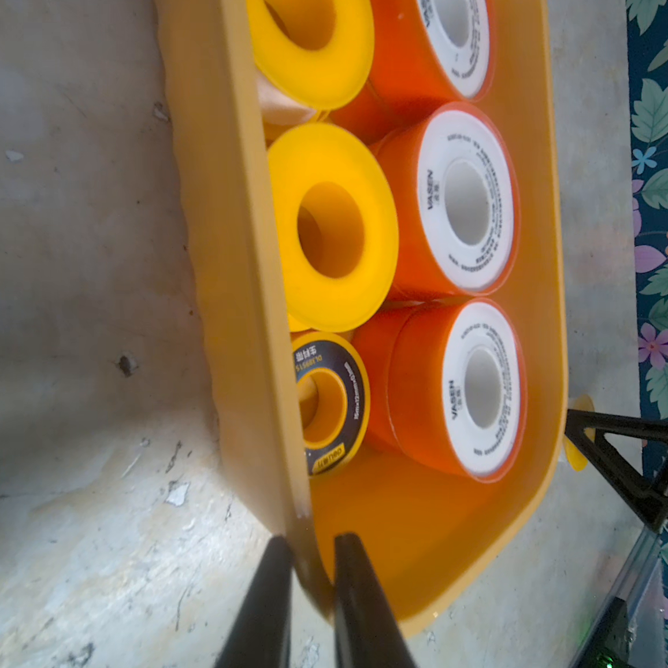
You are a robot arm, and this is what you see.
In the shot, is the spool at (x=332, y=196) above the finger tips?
yes
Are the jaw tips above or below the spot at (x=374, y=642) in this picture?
above
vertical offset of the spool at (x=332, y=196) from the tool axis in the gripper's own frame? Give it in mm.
up by 70
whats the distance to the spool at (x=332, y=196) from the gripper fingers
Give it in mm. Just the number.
92
